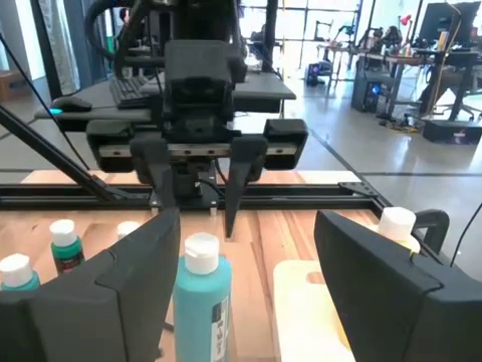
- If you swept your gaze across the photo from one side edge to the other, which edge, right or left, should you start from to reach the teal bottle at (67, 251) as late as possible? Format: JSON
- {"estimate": "right"}
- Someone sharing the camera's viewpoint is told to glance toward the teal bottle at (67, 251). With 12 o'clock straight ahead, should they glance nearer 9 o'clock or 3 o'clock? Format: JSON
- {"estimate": "9 o'clock"}
